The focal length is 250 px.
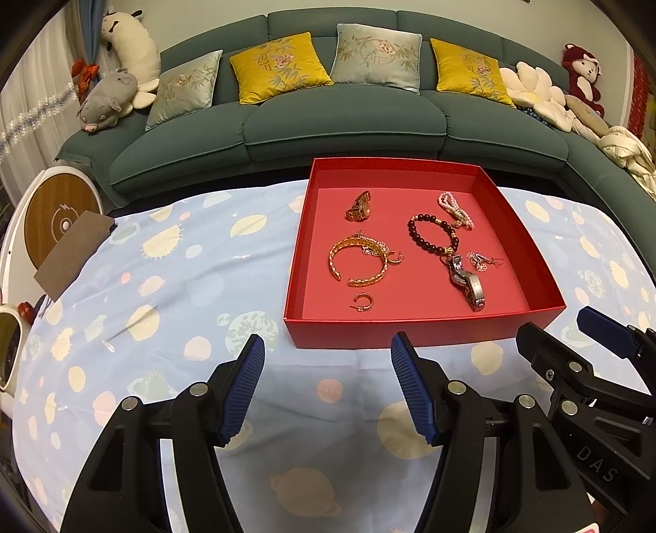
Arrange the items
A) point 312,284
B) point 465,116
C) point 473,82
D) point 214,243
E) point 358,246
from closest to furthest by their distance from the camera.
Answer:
point 312,284
point 358,246
point 214,243
point 465,116
point 473,82

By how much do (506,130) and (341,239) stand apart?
3.056ft

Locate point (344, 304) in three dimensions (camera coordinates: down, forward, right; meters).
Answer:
(0.026, 0.227, 0.013)

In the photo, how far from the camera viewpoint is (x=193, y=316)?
229 millimetres

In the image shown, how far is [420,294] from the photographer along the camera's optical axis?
22.9 cm

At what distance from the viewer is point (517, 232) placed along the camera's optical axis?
22.2 centimetres

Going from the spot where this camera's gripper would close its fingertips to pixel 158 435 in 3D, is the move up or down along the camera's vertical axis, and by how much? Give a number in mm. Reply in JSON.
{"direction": "down", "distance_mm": 20}

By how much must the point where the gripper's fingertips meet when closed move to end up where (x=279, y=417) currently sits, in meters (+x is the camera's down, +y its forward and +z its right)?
(0.072, 0.037, -0.038)

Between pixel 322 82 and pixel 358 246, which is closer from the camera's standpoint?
pixel 358 246

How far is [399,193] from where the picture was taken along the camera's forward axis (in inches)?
13.18

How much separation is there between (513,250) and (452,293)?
10.2 centimetres

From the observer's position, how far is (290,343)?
0.21m

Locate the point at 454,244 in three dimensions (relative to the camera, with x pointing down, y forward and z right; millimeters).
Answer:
(-35, 259, 139)

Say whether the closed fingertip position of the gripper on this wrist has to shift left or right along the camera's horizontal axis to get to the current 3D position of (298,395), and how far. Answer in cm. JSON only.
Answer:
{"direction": "left", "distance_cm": 2.3}

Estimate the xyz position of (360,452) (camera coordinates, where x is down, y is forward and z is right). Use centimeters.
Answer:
(12.5, 14.8, 2.2)

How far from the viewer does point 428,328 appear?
173mm

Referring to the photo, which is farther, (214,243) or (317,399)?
(214,243)

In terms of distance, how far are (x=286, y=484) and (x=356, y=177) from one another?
35.5 cm

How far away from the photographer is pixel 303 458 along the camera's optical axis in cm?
14.6

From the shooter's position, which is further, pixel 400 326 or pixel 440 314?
pixel 440 314

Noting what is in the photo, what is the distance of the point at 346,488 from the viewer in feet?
0.43

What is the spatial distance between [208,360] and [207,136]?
85.0cm

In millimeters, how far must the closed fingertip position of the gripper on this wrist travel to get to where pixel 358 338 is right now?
60

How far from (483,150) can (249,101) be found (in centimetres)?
97.1

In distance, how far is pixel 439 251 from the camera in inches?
10.02

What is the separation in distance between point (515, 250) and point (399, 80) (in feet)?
3.48

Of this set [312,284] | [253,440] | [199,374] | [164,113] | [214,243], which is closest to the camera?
[253,440]
